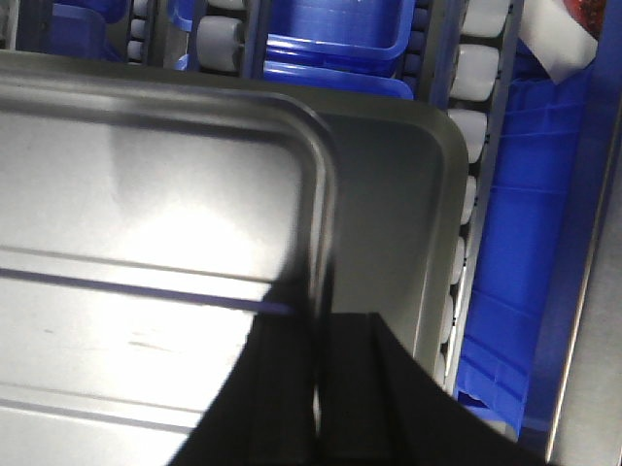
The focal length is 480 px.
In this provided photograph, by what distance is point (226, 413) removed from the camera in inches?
3.04

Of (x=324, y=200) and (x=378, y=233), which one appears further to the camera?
(x=378, y=233)

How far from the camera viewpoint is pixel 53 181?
132 millimetres

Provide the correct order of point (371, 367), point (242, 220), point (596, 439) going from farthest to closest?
point (596, 439)
point (242, 220)
point (371, 367)

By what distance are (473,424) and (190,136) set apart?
0.09 m

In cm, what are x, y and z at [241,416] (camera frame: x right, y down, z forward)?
(-1.1, 3.2, 7.7)

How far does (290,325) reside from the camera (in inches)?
4.23

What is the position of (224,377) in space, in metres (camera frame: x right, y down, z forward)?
(-0.025, 0.046, 0.140)

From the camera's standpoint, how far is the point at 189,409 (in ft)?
0.47

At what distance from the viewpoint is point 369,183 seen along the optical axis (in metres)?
0.28

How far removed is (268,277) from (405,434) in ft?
0.21

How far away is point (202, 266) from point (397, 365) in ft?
0.21

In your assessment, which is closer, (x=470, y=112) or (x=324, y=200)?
(x=324, y=200)

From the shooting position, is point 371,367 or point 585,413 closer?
point 371,367

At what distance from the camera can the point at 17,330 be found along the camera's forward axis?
0.456 feet

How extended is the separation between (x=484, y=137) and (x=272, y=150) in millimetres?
243

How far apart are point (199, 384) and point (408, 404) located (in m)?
0.08

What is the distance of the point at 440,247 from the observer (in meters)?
0.27

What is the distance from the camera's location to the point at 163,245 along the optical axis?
13.2 centimetres

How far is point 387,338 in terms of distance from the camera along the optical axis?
101 millimetres

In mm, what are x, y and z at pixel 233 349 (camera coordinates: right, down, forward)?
(-22, 37, 136)

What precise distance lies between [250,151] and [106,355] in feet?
0.23

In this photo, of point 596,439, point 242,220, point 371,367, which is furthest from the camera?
point 596,439
